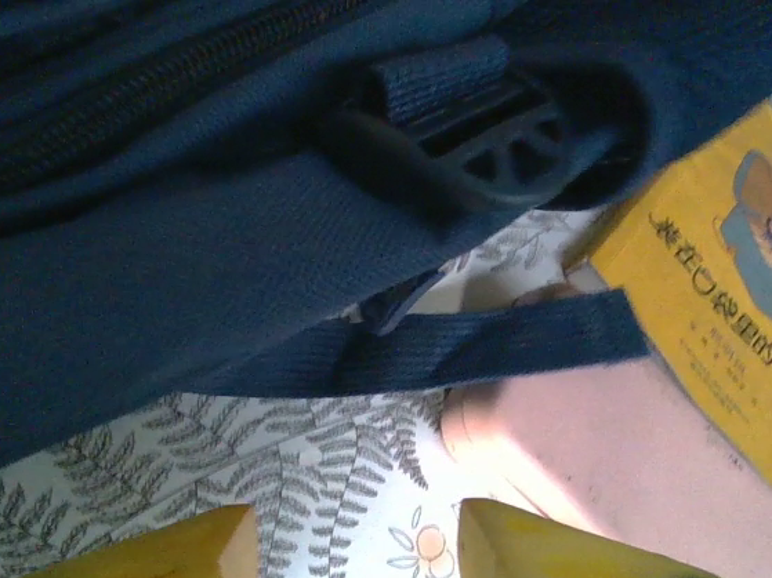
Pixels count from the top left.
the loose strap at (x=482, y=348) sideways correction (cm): right by 4
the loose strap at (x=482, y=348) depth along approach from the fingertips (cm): 7
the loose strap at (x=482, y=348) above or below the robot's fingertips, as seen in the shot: above
